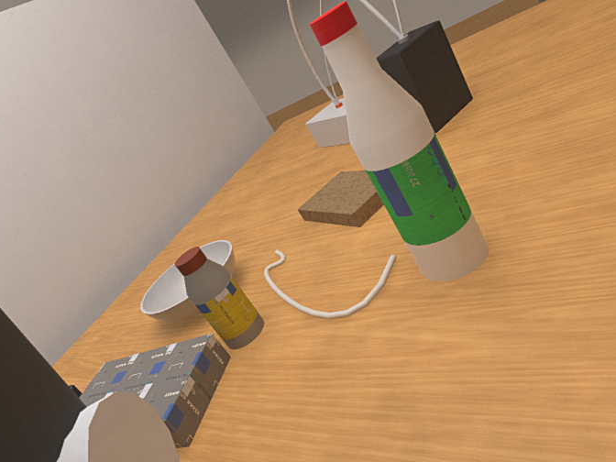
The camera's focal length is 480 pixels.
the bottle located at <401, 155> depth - 14.2 in
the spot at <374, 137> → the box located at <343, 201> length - 10.0 in
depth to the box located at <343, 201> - 24.0 in
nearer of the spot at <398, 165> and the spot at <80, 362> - the spot at <398, 165>
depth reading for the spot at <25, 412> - 8.0 in
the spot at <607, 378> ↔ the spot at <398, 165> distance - 7.2 in
